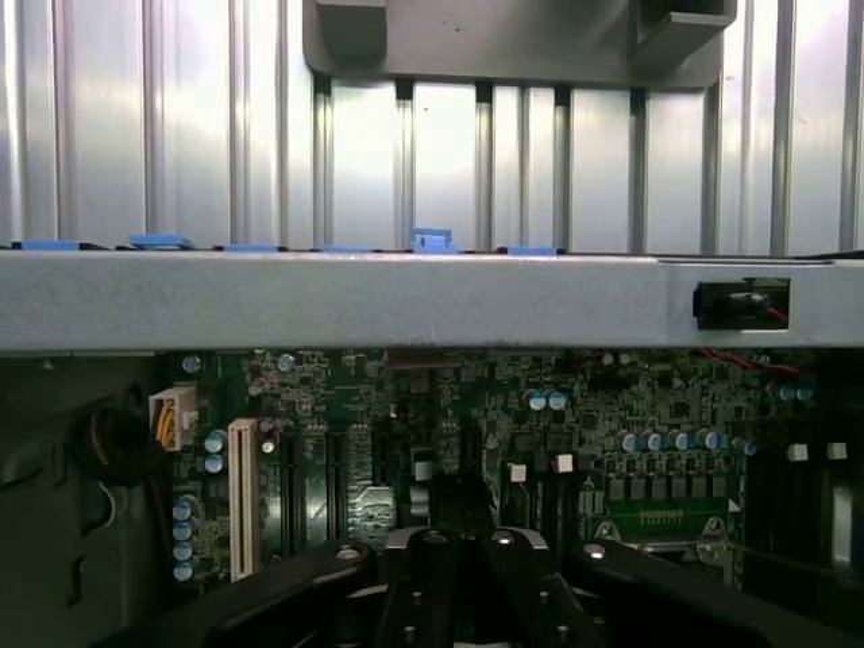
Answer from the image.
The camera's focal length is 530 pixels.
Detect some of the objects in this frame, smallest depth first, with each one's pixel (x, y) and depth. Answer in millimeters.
gray plastic bracket: [658, 45], 244 mm
green circuit board: [635, 444], 250 mm

